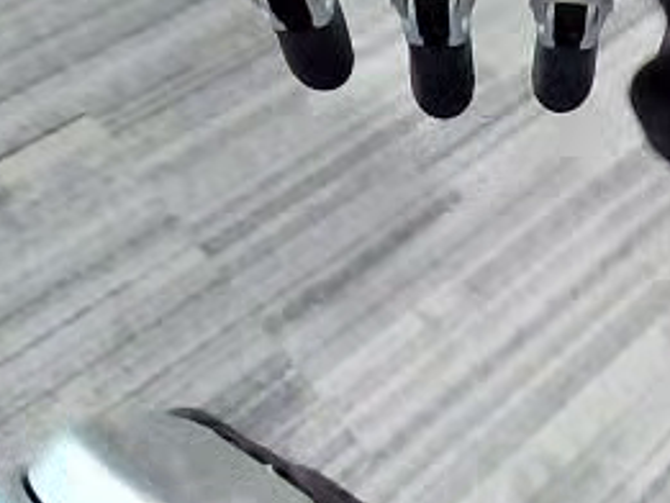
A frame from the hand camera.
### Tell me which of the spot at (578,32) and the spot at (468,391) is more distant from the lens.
The spot at (468,391) is more distant.

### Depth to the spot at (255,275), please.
The camera is 22 in from the spot at (255,275).

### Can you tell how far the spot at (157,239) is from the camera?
Looks like 22 in.

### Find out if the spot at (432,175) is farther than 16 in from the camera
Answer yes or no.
yes

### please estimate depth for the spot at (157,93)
Approximately 24 in.

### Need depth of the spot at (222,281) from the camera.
The spot at (222,281) sits about 22 in away.

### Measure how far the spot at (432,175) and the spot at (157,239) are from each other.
My estimate is 8 in.

